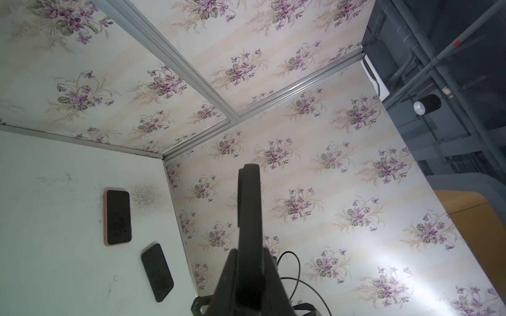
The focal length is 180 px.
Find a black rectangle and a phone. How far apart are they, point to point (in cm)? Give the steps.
Black rectangle: pixel (153, 258), depth ≈ 57.8 cm
Phone: pixel (116, 199), depth ≈ 54.0 cm
Offset across the image ≈ 21.1 cm
Depth offset = 57.8 - 54.0 = 3.8 cm
Distance = √(offset across the image² + depth offset²) = √(21.1² + 3.8²) = 21.4 cm
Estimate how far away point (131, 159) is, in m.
0.662
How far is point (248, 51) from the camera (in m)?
0.533
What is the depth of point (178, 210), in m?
0.857
